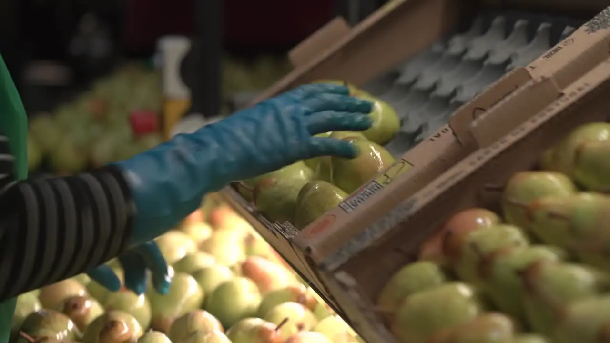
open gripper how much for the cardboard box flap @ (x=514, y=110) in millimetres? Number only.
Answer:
33
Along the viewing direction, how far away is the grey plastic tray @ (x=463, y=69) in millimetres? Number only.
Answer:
1443
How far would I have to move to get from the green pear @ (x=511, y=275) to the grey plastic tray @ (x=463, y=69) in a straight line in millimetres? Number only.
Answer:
572
